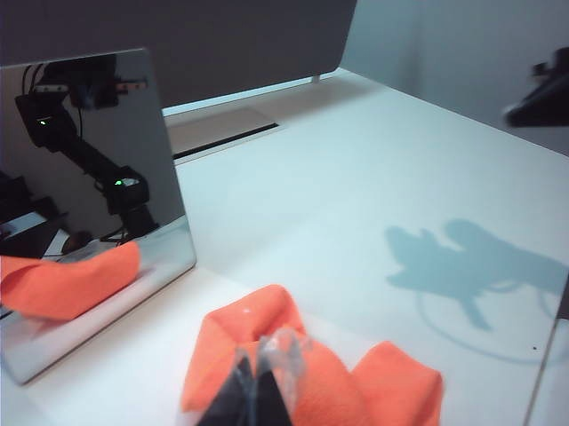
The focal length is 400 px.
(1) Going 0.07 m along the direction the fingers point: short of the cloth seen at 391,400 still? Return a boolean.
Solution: true
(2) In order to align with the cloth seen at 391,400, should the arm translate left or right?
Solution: right
